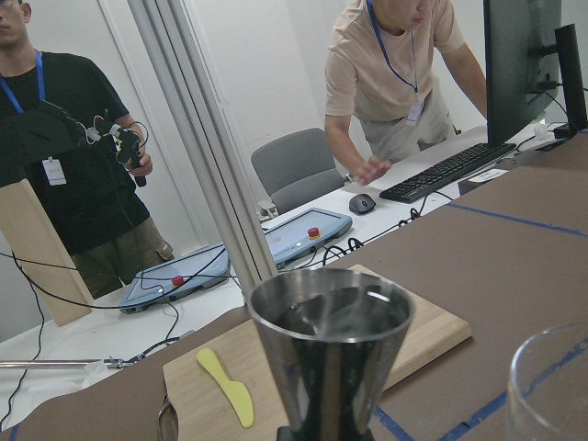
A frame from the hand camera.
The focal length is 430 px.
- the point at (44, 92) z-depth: 136.4 cm
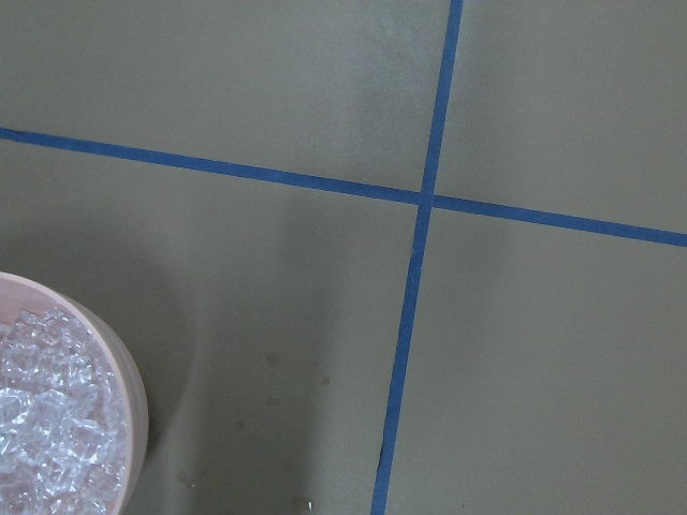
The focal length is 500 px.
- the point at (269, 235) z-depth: 38.6 cm
